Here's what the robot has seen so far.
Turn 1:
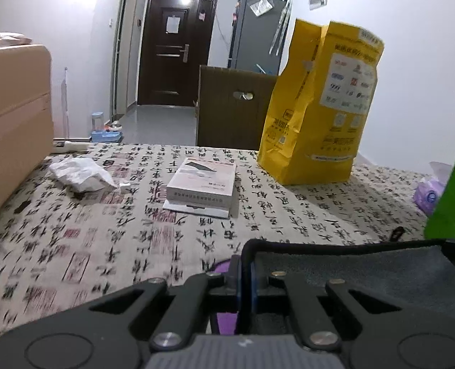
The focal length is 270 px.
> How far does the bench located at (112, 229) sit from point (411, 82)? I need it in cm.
The 3D distance between point (411, 82) and the bench located at (112, 229) comes to 125.4 cm.
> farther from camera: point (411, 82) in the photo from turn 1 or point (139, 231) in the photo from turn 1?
In terms of distance to the camera, between point (411, 82) in the photo from turn 1 and point (139, 231) in the photo from turn 1 the larger belongs to point (411, 82) in the photo from turn 1.
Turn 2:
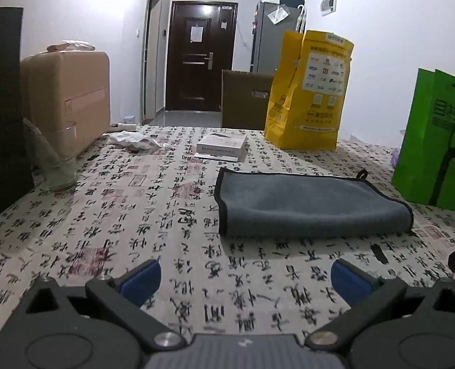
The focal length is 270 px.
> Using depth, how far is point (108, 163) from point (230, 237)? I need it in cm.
The Euclidean distance from point (108, 163) to point (230, 237) measures 32.3 cm.
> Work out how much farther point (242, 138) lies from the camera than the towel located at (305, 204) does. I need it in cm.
Depth-wise, point (242, 138) exceeds the towel located at (305, 204) by 28.5 cm.
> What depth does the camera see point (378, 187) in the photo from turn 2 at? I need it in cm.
Along the camera's viewing axis, point (378, 187) in the photo from turn 2 is 48.2 cm out.
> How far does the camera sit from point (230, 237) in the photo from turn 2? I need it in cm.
The camera is separated from point (230, 237) in the photo from turn 2 by 31.8 cm.
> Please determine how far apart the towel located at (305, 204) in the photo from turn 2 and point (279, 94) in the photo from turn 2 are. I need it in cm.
The estimated distance from point (279, 94) in the photo from turn 2 to the towel located at (305, 204) in the photo from turn 2 is 39.6 cm.
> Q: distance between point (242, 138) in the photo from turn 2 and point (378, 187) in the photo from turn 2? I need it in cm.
Point (378, 187) in the photo from turn 2 lies at a distance from point (242, 138) in the photo from turn 2 of about 33.5 cm.
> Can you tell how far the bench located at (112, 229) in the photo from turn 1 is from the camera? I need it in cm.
The image puts the bench located at (112, 229) in the photo from turn 1 at a depth of 30.8 cm.
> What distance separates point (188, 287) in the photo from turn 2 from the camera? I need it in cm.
Point (188, 287) in the photo from turn 2 has a depth from the camera of 24.0 cm.
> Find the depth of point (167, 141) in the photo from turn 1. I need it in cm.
The z-distance from the camera to point (167, 141) in the photo from turn 1 is 284.9 cm.
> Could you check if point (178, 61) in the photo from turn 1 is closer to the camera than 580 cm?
Yes.
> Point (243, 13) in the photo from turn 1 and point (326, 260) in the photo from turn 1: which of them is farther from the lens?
Checking point (243, 13) in the photo from turn 1 against point (326, 260) in the photo from turn 1, the farther from the camera turns out to be point (243, 13) in the photo from turn 1.
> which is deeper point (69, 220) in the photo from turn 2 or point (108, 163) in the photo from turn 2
Of point (69, 220) in the photo from turn 2 and point (108, 163) in the photo from turn 2, the more distant from the viewpoint is point (108, 163) in the photo from turn 2.
